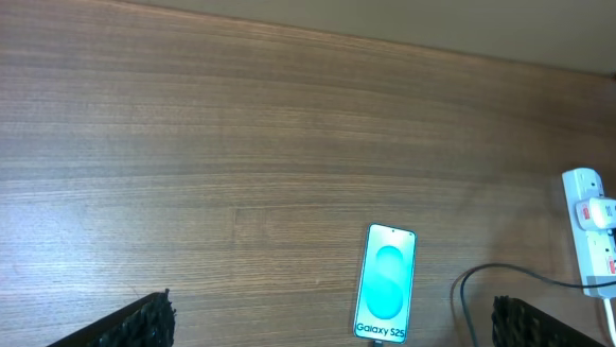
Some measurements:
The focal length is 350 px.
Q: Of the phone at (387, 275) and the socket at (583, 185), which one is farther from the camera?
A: The socket
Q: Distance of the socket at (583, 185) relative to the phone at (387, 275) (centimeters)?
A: About 37.4 cm
